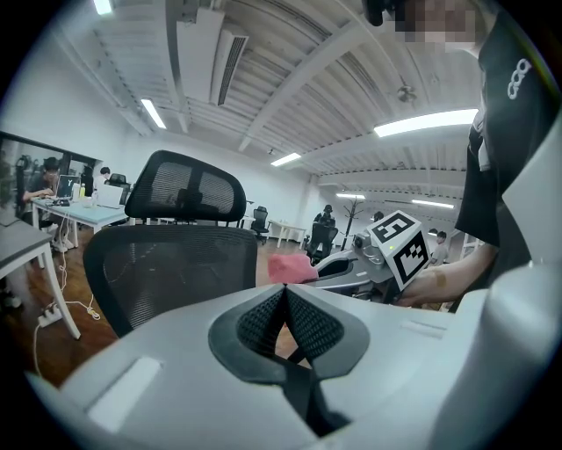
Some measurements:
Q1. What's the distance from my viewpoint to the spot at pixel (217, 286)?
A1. 0.31m

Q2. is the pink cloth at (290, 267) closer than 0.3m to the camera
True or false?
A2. True

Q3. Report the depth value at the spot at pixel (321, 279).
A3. 0.17m

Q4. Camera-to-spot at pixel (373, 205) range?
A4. 4.11m

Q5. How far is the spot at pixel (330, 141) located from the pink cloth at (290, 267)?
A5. 3.10m

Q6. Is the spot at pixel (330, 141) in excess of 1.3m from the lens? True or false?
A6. True

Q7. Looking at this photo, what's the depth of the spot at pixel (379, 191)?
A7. 3.85m

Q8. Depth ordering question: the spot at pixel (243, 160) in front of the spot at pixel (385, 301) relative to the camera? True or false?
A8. False

